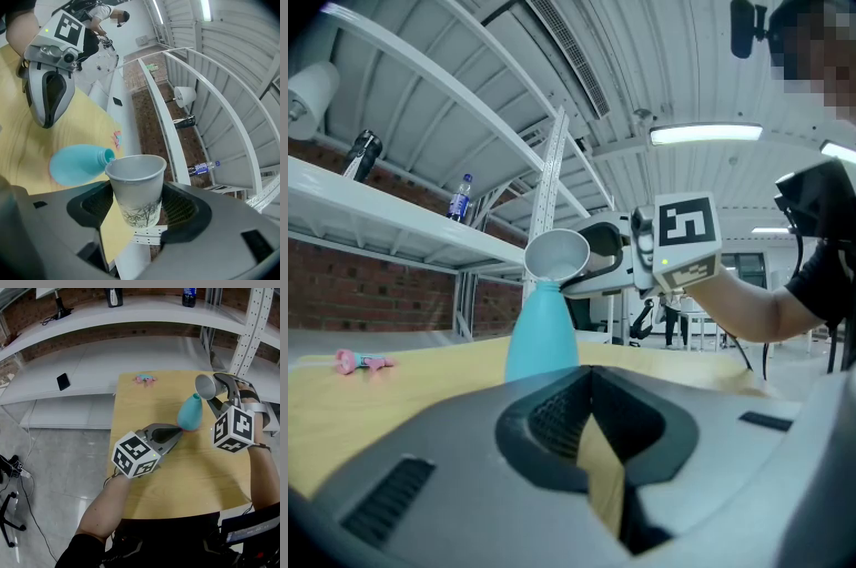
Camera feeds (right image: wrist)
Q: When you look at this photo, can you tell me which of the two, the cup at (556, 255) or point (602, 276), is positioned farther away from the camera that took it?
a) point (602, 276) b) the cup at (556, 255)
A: b
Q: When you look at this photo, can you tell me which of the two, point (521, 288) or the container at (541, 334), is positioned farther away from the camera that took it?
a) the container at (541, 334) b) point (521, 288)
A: b
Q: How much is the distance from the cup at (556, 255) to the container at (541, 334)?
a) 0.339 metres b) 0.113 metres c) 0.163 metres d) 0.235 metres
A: b
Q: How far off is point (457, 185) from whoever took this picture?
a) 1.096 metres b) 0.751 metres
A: b
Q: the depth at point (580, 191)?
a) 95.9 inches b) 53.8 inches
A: b
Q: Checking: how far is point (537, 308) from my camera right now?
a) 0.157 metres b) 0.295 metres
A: a
